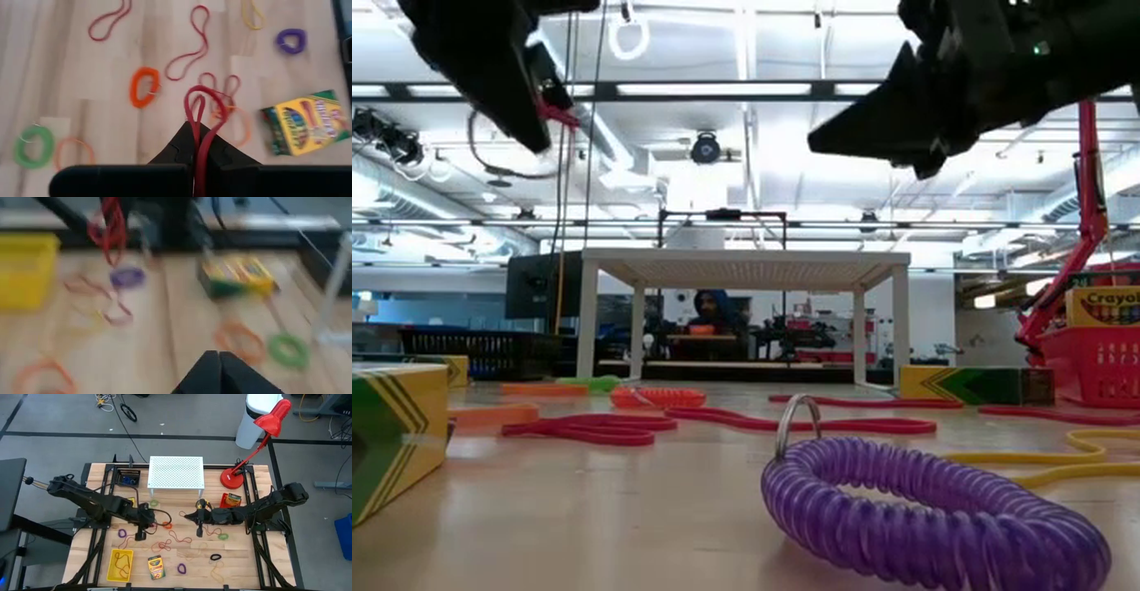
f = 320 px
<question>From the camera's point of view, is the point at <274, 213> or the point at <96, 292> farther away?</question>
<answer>The point at <274, 213>.</answer>
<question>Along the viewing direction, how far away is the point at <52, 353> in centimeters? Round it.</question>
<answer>35 cm.</answer>
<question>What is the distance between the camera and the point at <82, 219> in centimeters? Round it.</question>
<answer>55 cm.</answer>
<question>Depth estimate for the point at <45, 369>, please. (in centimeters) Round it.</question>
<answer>33 cm.</answer>
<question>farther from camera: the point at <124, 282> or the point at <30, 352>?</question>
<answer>The point at <124, 282>.</answer>
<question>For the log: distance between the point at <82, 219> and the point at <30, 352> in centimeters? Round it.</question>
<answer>28 cm.</answer>
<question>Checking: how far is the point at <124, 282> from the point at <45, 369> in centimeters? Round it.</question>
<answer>18 cm.</answer>
